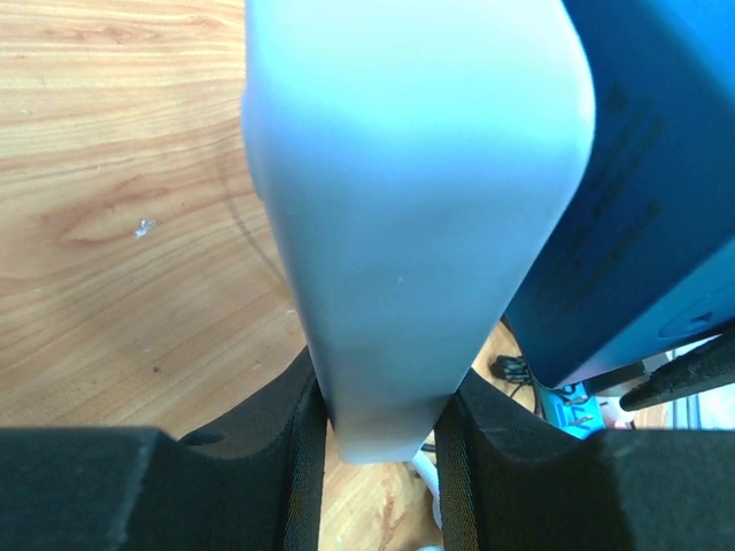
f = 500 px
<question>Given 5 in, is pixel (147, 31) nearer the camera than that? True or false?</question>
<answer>False</answer>
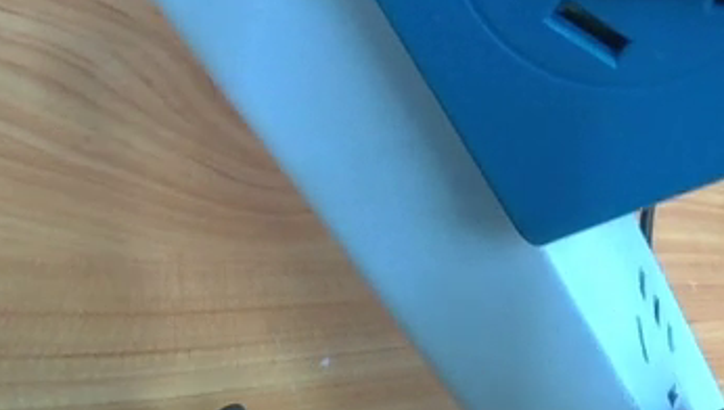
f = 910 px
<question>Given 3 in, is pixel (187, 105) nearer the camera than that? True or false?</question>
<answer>False</answer>
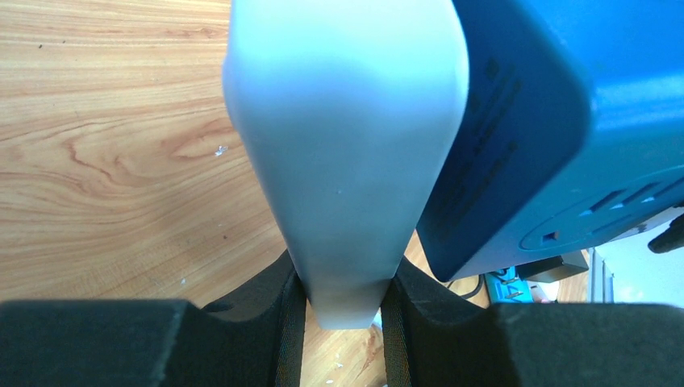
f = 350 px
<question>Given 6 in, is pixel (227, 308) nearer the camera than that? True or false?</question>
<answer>True</answer>
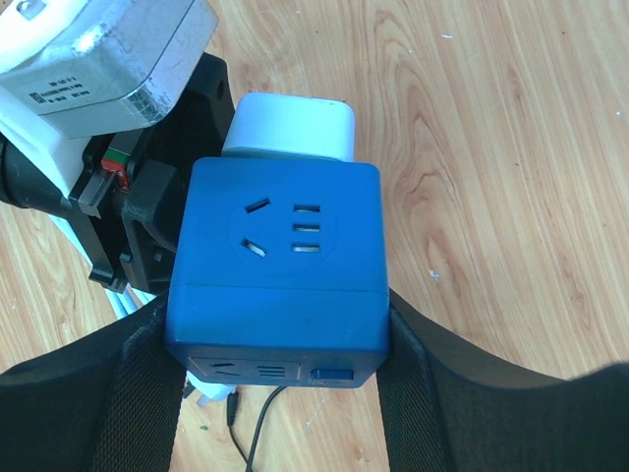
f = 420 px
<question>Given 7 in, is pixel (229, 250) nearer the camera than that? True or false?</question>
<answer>True</answer>
